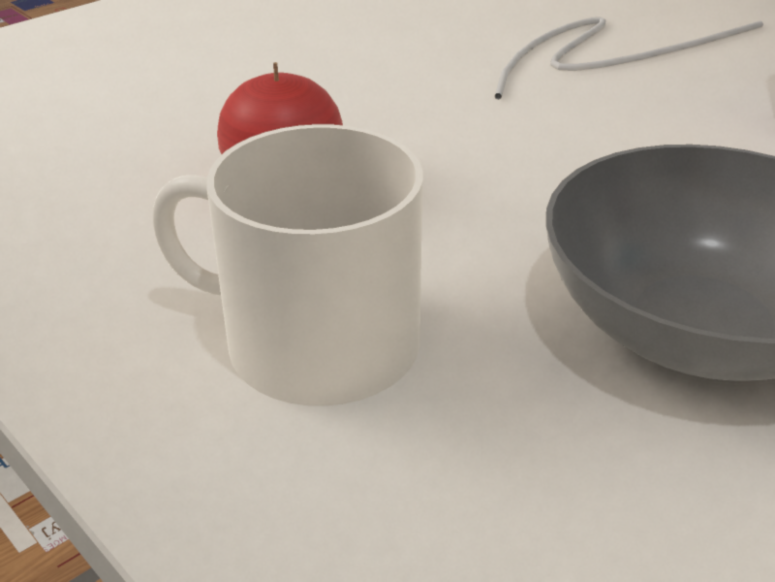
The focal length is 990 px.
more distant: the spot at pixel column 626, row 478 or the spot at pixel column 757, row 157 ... The spot at pixel column 757, row 157
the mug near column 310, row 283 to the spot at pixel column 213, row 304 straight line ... 115 millimetres
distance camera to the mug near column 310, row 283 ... 395 millimetres
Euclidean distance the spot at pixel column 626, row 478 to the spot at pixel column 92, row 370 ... 243 millimetres
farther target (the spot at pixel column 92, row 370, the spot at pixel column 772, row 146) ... The spot at pixel column 772, row 146
